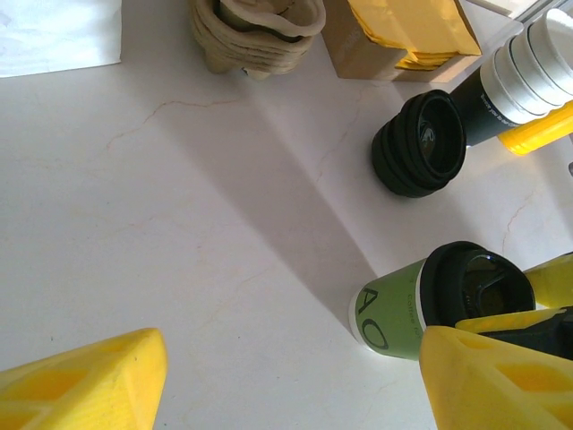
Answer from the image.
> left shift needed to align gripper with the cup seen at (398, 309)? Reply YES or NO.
NO
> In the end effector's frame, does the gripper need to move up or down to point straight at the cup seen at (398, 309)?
Shift down.
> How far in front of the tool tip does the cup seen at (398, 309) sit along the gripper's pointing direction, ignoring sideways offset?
I'd say 0.119 metres.
